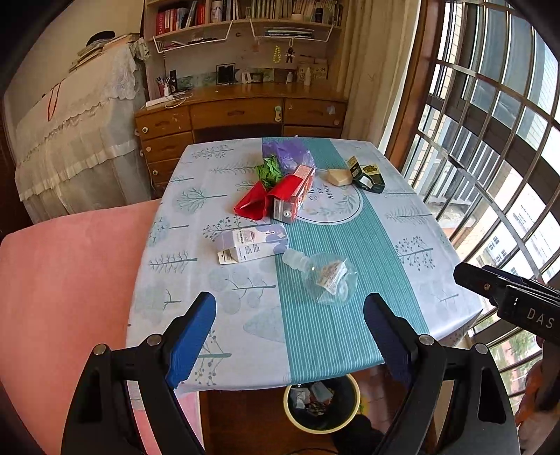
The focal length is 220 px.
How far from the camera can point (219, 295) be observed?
29.7 cm

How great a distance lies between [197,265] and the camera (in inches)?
12.87

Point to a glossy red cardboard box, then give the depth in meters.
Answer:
(292, 195), 0.371 meters

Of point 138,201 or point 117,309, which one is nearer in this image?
point 117,309

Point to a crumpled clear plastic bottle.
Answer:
[327, 278]

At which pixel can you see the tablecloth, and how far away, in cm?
(244,315), 28.2 cm

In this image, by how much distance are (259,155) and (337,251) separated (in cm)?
36.3

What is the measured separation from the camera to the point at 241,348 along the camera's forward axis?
25.2cm

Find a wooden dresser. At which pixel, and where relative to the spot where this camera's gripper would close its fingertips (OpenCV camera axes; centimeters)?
[242,118], offset (-24.3, -66.1, 82.9)

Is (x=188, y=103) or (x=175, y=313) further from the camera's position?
(x=188, y=103)

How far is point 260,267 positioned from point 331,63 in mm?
1394

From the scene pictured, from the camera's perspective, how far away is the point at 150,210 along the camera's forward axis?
0.58 m

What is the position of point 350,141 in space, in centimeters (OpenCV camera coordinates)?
(21.7, -35.1, 68.0)

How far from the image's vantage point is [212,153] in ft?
1.86

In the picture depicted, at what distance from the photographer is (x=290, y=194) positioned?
36.6cm

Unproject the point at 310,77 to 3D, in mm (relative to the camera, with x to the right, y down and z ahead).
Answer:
(141, -1061, 1099)

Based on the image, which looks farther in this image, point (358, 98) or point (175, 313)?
point (358, 98)

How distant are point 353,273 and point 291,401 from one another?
64.6 centimetres

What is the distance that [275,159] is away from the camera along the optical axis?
45.5 centimetres

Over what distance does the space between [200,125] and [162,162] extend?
34.2cm

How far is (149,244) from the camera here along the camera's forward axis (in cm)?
34.6

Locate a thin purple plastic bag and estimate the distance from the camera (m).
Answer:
(285, 152), 0.460 m

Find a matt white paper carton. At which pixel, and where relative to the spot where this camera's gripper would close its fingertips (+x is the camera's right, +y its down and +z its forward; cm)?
[250, 243], offset (-5.8, -3.1, 19.1)
